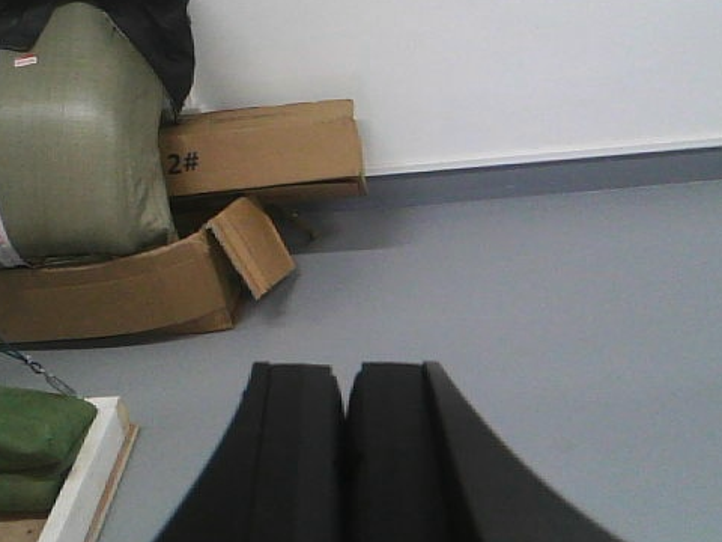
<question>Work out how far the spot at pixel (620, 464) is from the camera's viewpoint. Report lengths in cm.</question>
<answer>~126.7 cm.</answer>
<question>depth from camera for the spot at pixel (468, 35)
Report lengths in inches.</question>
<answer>~73.6 in.</answer>
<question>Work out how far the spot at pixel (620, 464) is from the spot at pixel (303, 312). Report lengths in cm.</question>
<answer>~77.0 cm.</answer>
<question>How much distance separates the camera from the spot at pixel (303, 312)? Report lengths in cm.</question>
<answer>~174.6 cm.</answer>
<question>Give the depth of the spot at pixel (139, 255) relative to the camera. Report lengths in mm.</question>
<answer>~1548 mm.</answer>
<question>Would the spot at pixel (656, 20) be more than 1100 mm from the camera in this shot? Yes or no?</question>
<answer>Yes.</answer>
